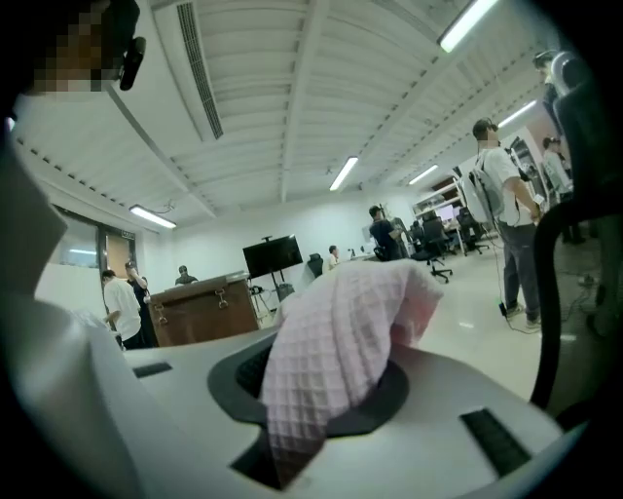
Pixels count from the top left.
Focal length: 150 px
Depth estimate for the point at (259, 191), please. Round it. Answer in a sentence.
The distance between the lens and the point at (259, 191) is 3.3 m.
What's the difference between how far the point at (362, 131) is and how far the point at (195, 313) is from the camera? Round it. Answer in a sentence.
The point at (362, 131) is more remote from the camera than the point at (195, 313) by 1.7 m.
Report the depth value at the point at (238, 150). Round it. Answer in a sentence.
Along the camera's viewing axis, the point at (238, 150) is 1.9 m out.
Find the real distance, not the image one, between the point at (412, 140) and the point at (362, 131). Round it. Answer in a sentence.
The point at (412, 140) and the point at (362, 131) are 1.5 m apart.
